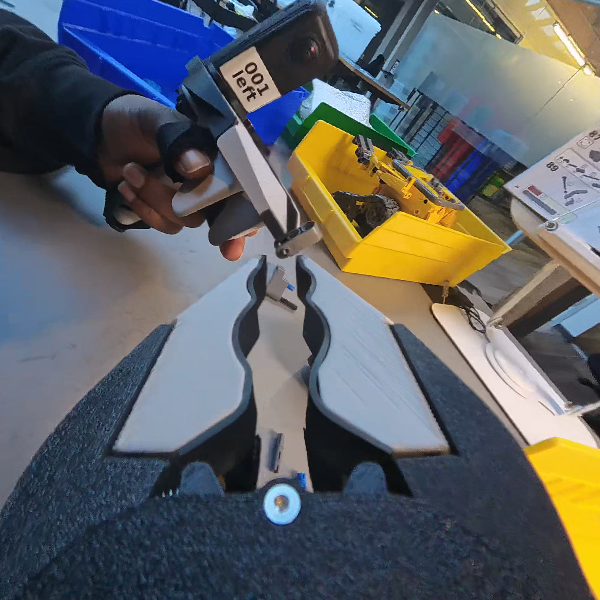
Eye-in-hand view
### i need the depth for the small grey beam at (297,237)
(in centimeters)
15.1 cm

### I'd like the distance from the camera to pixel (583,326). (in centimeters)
318.6 cm

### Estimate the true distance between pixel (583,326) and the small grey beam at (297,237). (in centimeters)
401.3 cm

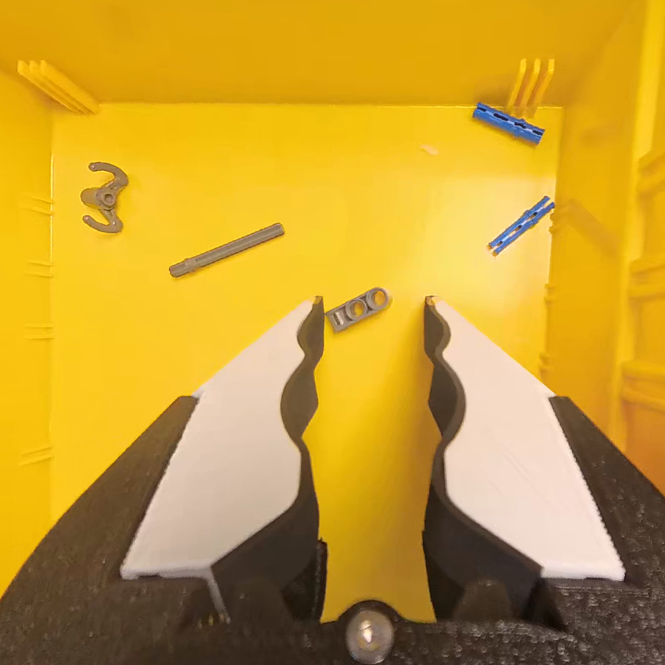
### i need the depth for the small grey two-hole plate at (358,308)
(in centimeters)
15.8 cm

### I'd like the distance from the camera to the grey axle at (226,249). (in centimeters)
16.2 cm

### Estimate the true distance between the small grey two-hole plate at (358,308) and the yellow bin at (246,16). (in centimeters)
8.8 cm

